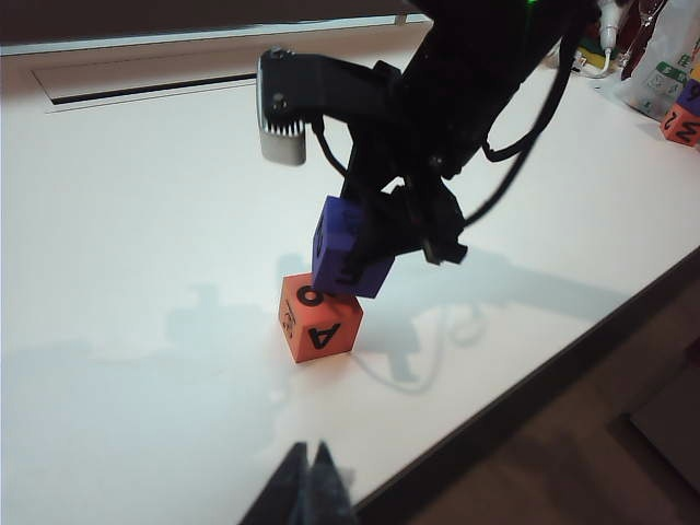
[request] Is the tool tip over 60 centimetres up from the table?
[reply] no
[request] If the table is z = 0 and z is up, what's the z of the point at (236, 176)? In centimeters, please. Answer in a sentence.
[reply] Measured up from the table, the point at (236, 176) is at 0.0 centimetres.
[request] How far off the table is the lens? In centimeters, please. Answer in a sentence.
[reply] The camera is 34.3 centimetres above the table.
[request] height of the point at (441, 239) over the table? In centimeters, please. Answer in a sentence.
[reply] Measured up from the table, the point at (441, 239) is at 17.5 centimetres.
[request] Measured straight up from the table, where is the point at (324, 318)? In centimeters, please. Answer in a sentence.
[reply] The point at (324, 318) is 5.0 centimetres above the table.
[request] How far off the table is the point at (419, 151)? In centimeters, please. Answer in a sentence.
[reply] Measured up from the table, the point at (419, 151) is at 20.1 centimetres.
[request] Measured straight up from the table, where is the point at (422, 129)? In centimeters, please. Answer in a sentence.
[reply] Relative to the table, the height of the point at (422, 129) is 21.3 centimetres.
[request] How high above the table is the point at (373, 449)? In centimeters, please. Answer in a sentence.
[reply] Relative to the table, the height of the point at (373, 449) is 0.0 centimetres.
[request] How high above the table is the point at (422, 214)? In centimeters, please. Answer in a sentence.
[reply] The point at (422, 214) is 17.8 centimetres above the table.
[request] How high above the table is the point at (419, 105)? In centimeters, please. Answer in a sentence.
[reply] Relative to the table, the height of the point at (419, 105) is 22.3 centimetres.
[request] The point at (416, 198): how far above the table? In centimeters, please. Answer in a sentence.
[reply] Measured up from the table, the point at (416, 198) is at 18.1 centimetres.
